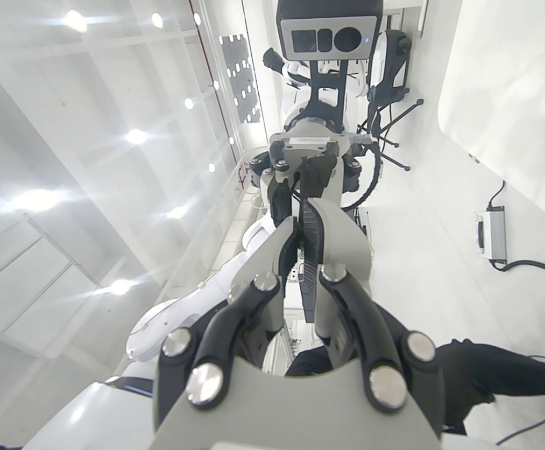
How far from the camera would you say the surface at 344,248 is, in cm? 9 centimeters
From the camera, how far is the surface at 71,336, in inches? 162 inches
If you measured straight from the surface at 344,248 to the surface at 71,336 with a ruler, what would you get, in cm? 531 centimeters
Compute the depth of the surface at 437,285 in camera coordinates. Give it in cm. 178 centimeters
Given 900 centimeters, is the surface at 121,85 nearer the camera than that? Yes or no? Yes
